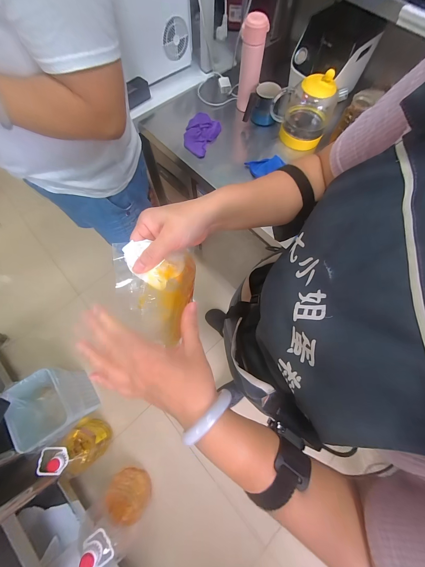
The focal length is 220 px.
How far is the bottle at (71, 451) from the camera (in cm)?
97.0
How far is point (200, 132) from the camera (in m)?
0.729
